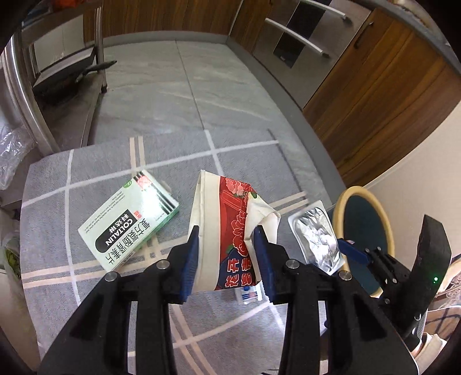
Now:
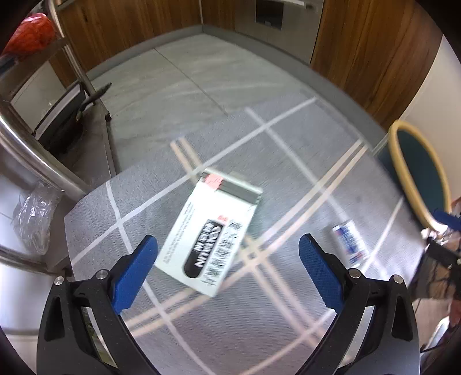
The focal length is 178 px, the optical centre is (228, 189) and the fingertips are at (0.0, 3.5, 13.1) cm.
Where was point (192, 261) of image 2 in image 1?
[104, 238]
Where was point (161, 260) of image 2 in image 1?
[83, 228]
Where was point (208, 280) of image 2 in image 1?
[110, 259]
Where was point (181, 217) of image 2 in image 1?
[109, 201]
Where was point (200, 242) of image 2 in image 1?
[114, 226]
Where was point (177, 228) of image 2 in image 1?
[103, 208]
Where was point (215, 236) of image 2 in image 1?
[127, 225]
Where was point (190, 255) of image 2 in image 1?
[104, 233]
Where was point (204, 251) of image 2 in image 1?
[115, 234]
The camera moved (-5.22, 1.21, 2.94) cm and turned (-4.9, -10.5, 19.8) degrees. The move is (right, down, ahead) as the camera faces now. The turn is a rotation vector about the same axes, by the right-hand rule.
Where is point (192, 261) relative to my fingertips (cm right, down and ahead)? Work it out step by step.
Same point in image 1: (104, 238)
Lens distortion: too large to triangulate
Estimated depth ~ 16.3 cm
Right of the camera ~ -3.6 cm
Down from the camera ~ 7.1 cm
Offset = (right, down, depth) - fingertips = (-3.6, 7.1, 16.3) - (0.0, 3.5, 13.1) = (-3.6, 3.6, 3.2) cm
Between the fingers? no
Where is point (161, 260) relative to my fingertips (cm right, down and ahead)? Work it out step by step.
Same point in image 1: (83, 228)
Lens distortion: too large to triangulate
Estimated depth ~ 16.4 cm
Right of the camera ~ -6.9 cm
Down from the camera ~ 7.3 cm
Offset = (right, down, depth) - fingertips = (-6.9, 7.3, 16.4) - (0.0, 3.5, 13.1) = (-6.9, 3.8, 3.3) cm
Between the fingers? no
